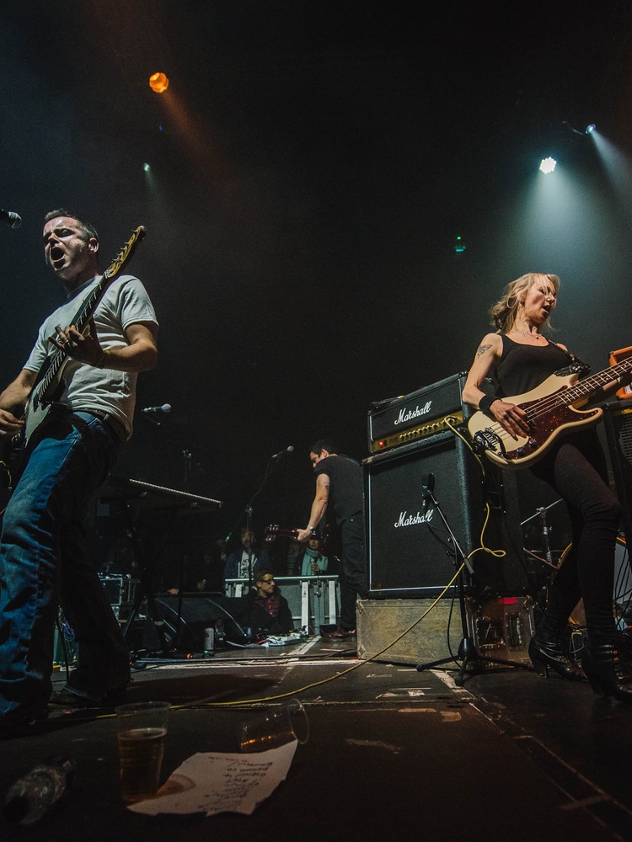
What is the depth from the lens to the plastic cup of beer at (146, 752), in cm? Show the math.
Edges: (143, 702), (145, 799)
True span across the view ≈ 19.5 cm
Span in the image = √((145 − 143)² + (799 − 702)²) = 97 px
Focal length ≈ 520 px
Distance from the camera = focal length × true span ÷ span in the image = 520 × 19.5 ÷ 97 = 104.5 cm
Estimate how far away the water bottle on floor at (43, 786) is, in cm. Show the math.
Edges: (8, 820), (70, 758)
True span across the view ≈ 16.1 cm
Span in the image = √((70 − 8)² + (820 − 758)²) = 88 px
Distance from the camera = focal length × true span ÷ span in the image = 520 × 16.1 ÷ 88 = 95.1 cm
